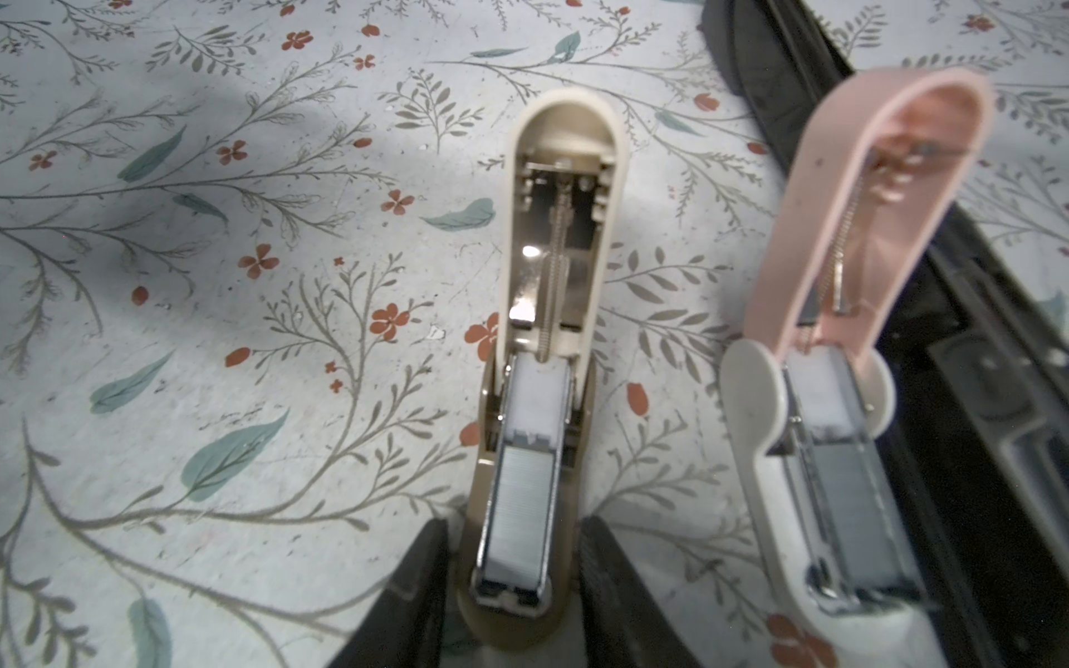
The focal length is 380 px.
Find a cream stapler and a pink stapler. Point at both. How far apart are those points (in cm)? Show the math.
Cream stapler: at (565, 158), depth ≈ 6.8 cm
Pink stapler: at (896, 133), depth ≈ 7.0 cm
Gap in the image plane ≈ 6.2 cm
Depth gap = 7.0 - 6.8 = 0.2 cm
Straight-line distance = sqrt(gap in the image plane^2 + depth gap^2) = sqrt(6.2^2 + 0.2^2) = 6.2 cm
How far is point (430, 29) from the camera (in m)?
0.200
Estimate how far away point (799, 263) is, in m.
0.080
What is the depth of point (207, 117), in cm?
17.6
